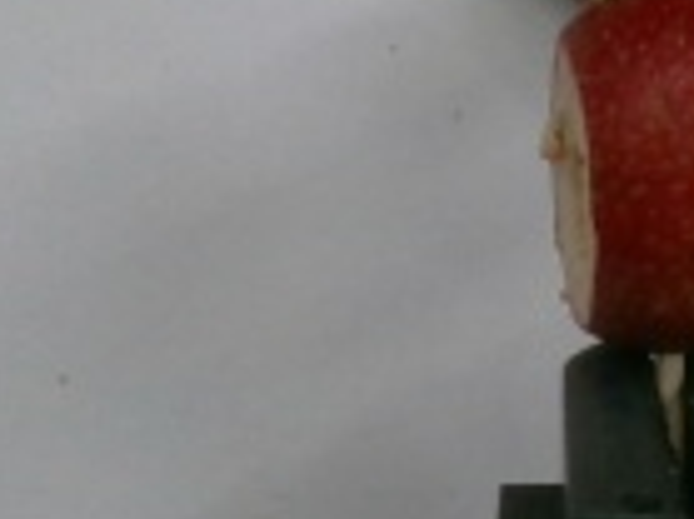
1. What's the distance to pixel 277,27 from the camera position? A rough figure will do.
Estimated at 19 centimeters.
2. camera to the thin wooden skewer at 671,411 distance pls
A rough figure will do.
I'd estimate 9 centimeters.
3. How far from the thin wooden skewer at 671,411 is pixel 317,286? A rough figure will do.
That's roughly 8 centimeters.
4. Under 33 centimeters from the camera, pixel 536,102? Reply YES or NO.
YES
